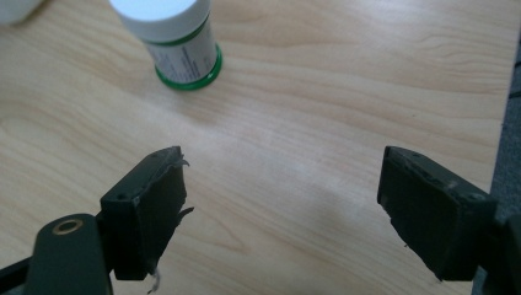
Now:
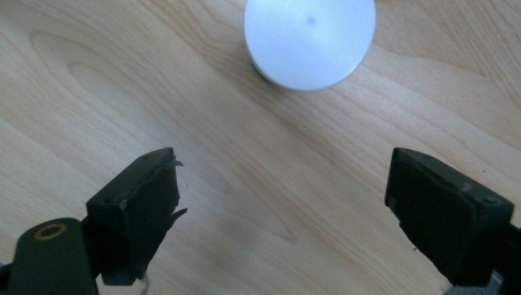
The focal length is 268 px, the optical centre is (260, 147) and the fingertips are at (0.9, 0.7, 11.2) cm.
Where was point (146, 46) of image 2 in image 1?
[71, 90]
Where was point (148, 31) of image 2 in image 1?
[72, 79]
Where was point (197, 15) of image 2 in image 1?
[113, 60]
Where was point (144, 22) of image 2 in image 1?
[70, 74]
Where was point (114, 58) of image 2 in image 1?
[42, 105]
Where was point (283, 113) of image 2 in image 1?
[197, 113]
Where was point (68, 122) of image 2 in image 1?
out of view
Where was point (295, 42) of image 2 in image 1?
out of view
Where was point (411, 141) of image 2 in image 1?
[327, 107]
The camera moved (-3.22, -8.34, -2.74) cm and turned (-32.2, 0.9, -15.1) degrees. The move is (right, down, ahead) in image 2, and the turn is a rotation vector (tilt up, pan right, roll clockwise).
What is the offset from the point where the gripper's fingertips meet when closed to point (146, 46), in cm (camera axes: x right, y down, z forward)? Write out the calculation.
Match in image 1: (71, 90)
Lens distortion: small
Corrected for the turn = (71, 90) rotated by (32.2, -0.9, 15.1) degrees = (33, -200)
Shift in y = -200 - 46 = -246 px
Pixels from centre = -200 - 147 = -347 px
Depth = (focal length · move down - pixels from centre · move ahead) / shift = (268 · (-8.34) - (-347) · (-2.74)) / (-246) = (-2235.12 - 950.78) / (-246) = -3185.9 / (-246) = 13.0 cm
Right of the camera = (x - centre x) · depth / focal length = (146 - 260) · 13.0 / 268 = -5.5 cm
Down from the camera = (y - centre y) · depth / focal length = (46 - 147) · 13.0 / 268 = -4.9 cm
Offset = (right, down, depth) - fingertips = (-5.5, -4.9, 13.0) - (0.9, 0.7, 11.2) = (-6.4, -5.6, 1.8) cm
Between the fingers? no
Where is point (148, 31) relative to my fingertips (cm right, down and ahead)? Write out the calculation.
Match in image 1: (72, 79)
Lens distortion: small
Corrected for the turn = (72, 79) rotated by (32.2, -0.9, 15.1) degrees = (31, -224)
Shift in y = -224 - 31 = -255 px
Pixels from centre = -224 - 147 = -371 px
Depth = (focal length · move down - pixels from centre · move ahead) / shift = (268 · (-8.34) - (-371) · (-2.74)) / (-255) = (-2235.12 - 1016.54) / (-255) = -3251.66 / (-255) = 12.8 cm
Right of the camera = (x - centre x) · depth / focal length = (148 - 260) · 12.8 / 268 = -5.3 cm
Down from the camera = (y - centre y) · depth / focal length = (31 - 147) · 12.8 / 268 = -5.5 cm
Offset = (right, down, depth) - fingertips = (-5.3, -5.5, 12.8) - (0.9, 0.7, 11.2) = (-6.2, -6.2, 1.6) cm
Between the fingers? no
